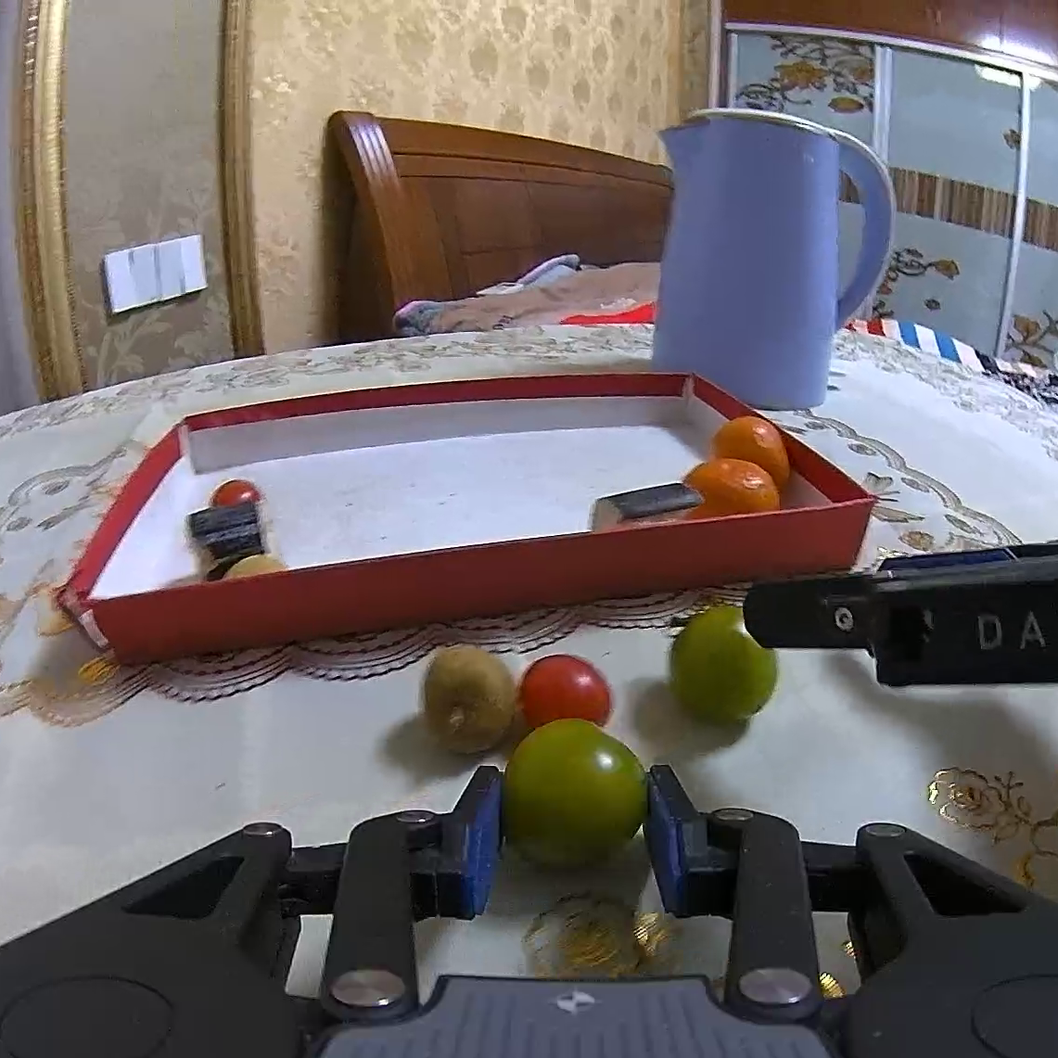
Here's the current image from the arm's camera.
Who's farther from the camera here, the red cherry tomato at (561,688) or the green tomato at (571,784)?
red cherry tomato
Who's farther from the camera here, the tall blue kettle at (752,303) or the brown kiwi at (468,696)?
tall blue kettle
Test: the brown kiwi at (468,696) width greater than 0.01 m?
Yes.
